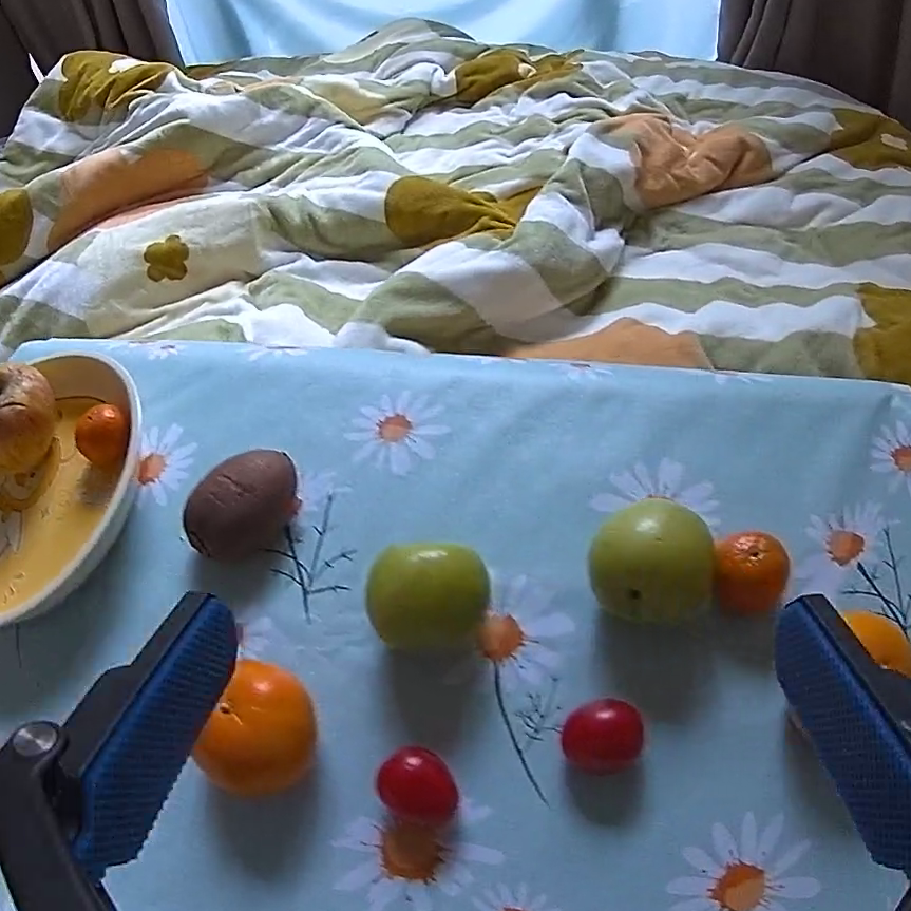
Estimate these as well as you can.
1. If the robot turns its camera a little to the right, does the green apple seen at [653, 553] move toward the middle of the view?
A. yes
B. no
A
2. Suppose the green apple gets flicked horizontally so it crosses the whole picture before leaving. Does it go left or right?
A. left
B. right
A
